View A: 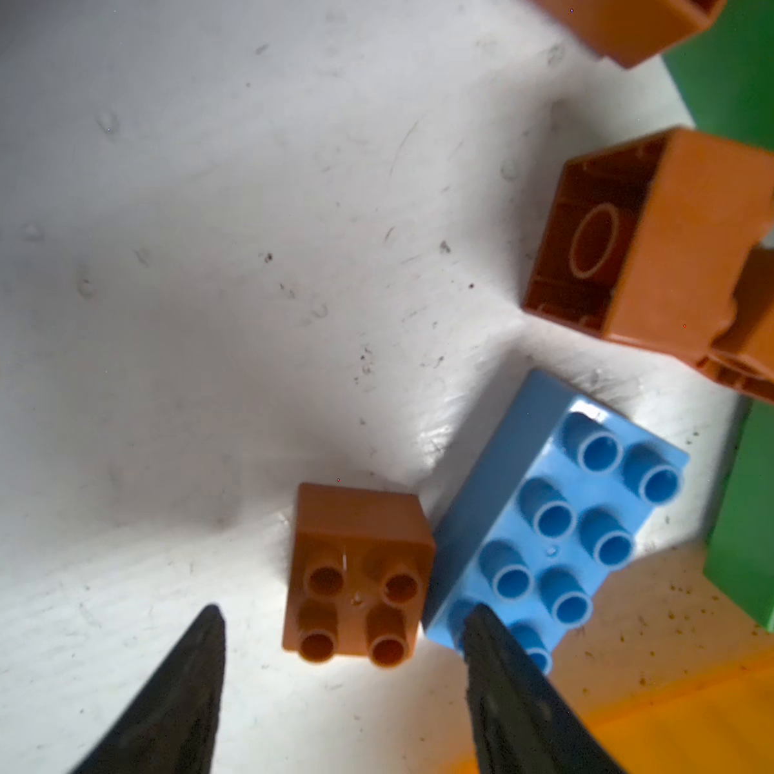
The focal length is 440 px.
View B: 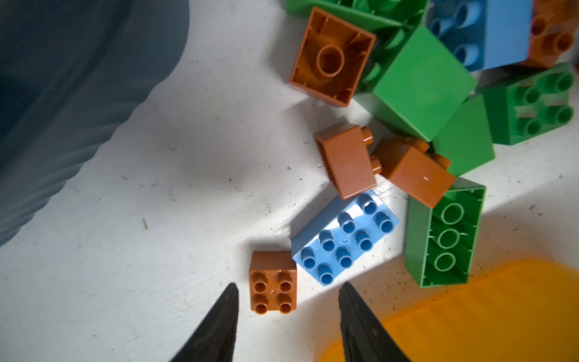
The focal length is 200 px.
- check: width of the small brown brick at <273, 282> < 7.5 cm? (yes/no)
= Yes.
